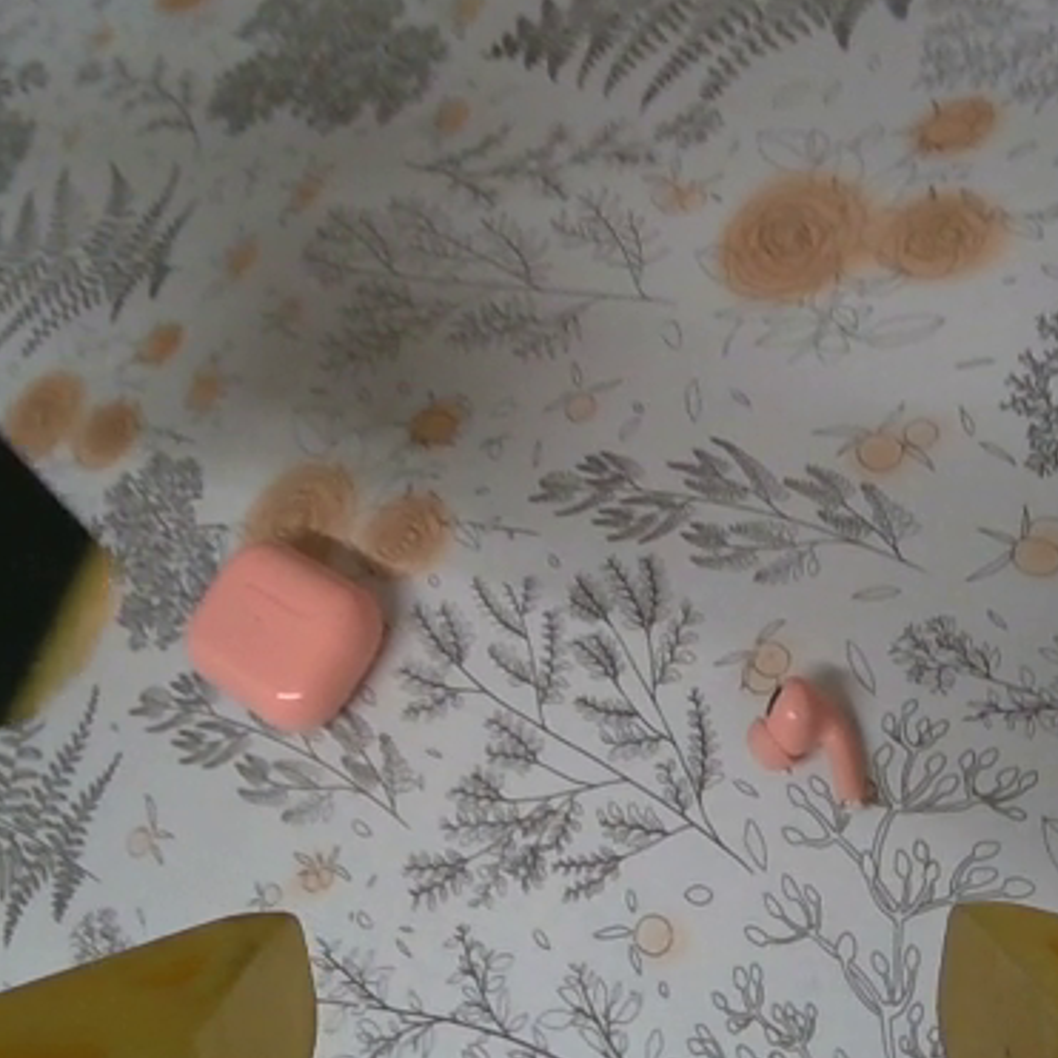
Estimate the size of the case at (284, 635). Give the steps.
Real span ≈ 4.3 cm
Edges: (243, 702), (326, 569)
Apparent span = √((326 - 243)² + (702 - 569)²) = 157 px
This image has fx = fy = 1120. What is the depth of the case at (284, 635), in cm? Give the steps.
Depth = focal length × real span / apparent span = 1120 × 4.3 / 157 = 30.7 cm
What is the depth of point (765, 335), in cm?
31.2
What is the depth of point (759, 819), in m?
0.255
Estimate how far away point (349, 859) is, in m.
0.291
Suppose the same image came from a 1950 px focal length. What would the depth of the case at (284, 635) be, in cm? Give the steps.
Depth = focal length × real span / apparent span = 1950 × 4.3 / 157 = 53.4 cm
